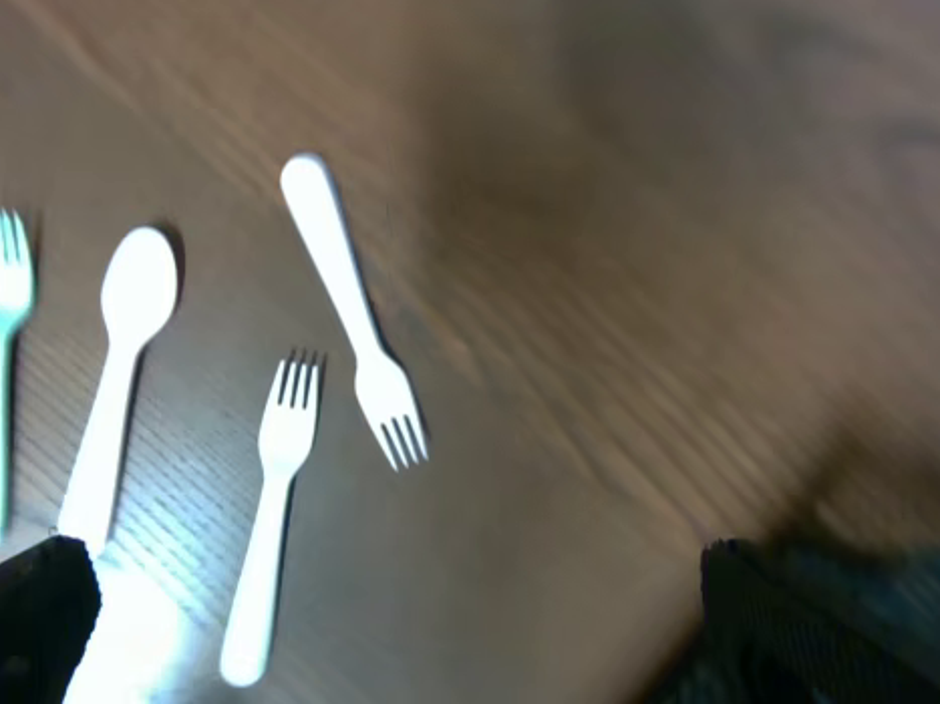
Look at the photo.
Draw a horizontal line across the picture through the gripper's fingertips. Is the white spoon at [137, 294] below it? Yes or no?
No.
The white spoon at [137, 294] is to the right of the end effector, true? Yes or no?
No.
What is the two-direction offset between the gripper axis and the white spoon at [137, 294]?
Shift 12.2cm left and 4.6cm down.
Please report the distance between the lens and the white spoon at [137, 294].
That's 31.6cm.
